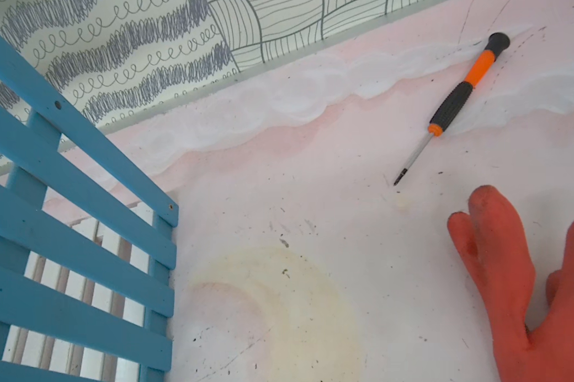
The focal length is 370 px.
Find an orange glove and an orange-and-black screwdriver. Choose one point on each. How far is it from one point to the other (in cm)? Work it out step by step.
Orange glove: at (567, 365), depth: about 17.3 cm
Orange-and-black screwdriver: at (456, 98), depth: about 28.0 cm
Offset across the image: about 14.6 cm
Depth offset = 28.0 - 17.3 = 10.7 cm
Total distance = sqrt(offset across the image^2 + depth offset^2) = sqrt(14.6^2 + 10.7^2) = 18.1 cm
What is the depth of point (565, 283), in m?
0.18
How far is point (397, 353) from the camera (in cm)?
22.5
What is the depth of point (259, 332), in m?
0.26
